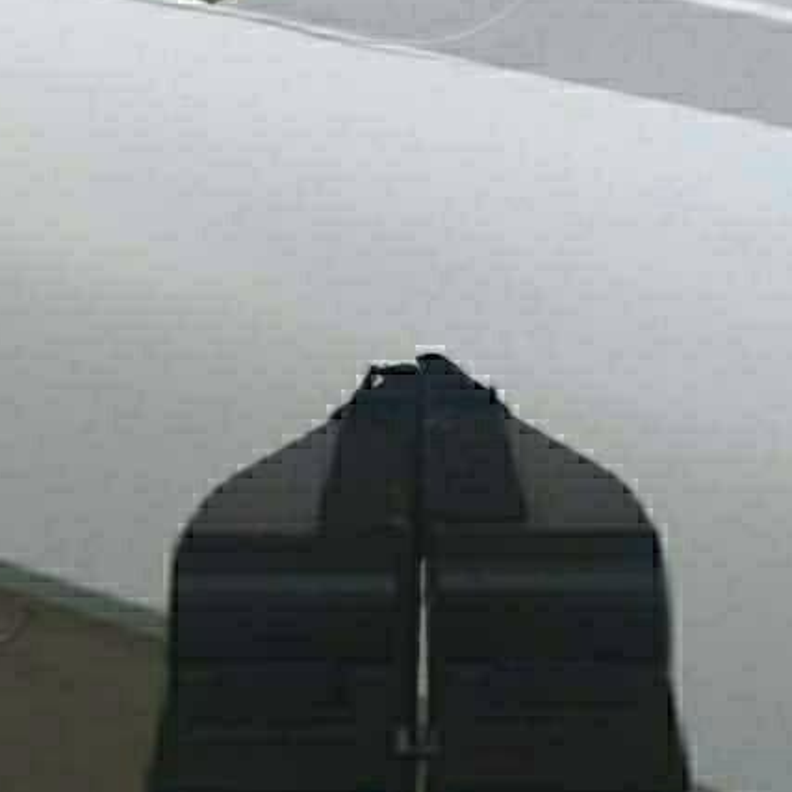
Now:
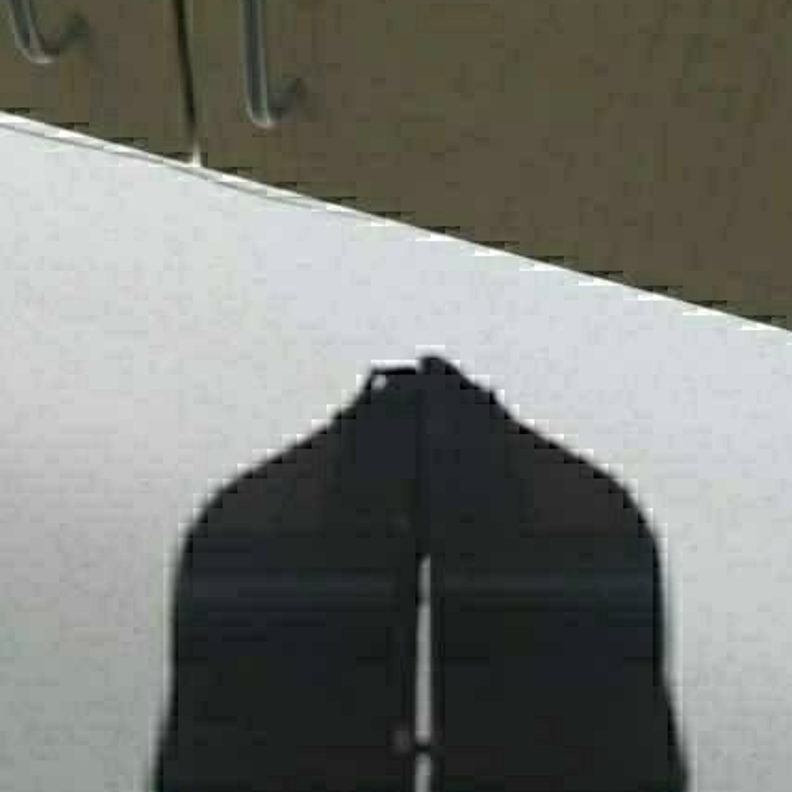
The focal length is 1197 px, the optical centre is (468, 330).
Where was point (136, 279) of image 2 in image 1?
[280, 92]
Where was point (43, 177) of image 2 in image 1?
[193, 20]
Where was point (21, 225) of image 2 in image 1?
[180, 54]
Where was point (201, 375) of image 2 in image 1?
[343, 158]
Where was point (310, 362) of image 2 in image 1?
[431, 150]
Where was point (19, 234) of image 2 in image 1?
[179, 61]
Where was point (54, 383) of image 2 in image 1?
[224, 163]
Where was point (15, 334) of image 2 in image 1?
[188, 130]
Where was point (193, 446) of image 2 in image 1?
[343, 206]
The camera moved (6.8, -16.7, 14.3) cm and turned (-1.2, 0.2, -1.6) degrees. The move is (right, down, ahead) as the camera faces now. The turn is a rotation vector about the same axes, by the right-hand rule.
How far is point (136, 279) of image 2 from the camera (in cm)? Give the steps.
Same point in image 1: (280, 92)
Lens distortion: small
With the camera's turn undone = (280, 92) rotated by (1.2, -0.2, 1.6) degrees = (282, 60)
Parallax in y = 60 - 279 = -219 px
Pixels from centre = 60 - 330 = -270 px
Depth = (focal length * move down - pixels from centre * move ahead) / parallax = (1197 * (-16.7) - (-270) * 14.3) / (-219) = (-19989.9 - (-3861)) / (-219) = -16128.9 / (-219) = 73.6 cm
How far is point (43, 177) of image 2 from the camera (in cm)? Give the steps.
Same point in image 1: (193, 20)
Lens distortion: small
With the camera's turn undone = (193, 20) rotated by (1.2, -0.2, 1.6) degrees = (196, -15)
Parallax in y = -15 - 177 = -192 px
Pixels from centre = -15 - 330 = -345 px
Depth = (focal length * move down - pixels from centre * move ahead) / parallax = (1197 * (-16.7) - (-345) * 14.3) / (-192) = (-19989.9 - (-4933.5)) / (-192) = -15056.4 / (-192) = 78.4 cm
